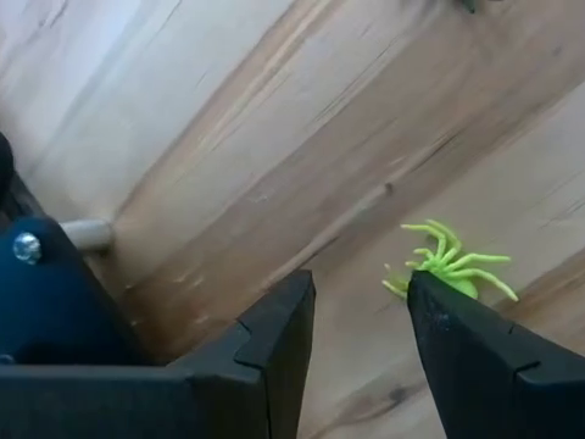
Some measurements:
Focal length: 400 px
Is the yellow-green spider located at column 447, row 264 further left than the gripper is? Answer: No.
